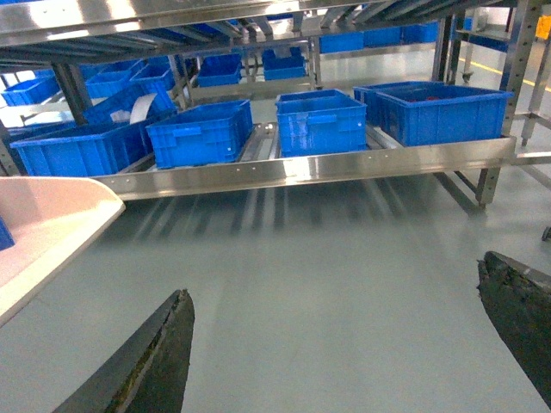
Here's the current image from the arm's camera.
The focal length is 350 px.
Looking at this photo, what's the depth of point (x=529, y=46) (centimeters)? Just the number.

116

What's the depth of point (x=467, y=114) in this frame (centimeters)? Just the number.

125

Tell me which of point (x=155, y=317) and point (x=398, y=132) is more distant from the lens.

point (x=398, y=132)

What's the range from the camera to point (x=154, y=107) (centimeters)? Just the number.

181

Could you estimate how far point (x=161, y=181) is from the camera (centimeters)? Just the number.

130

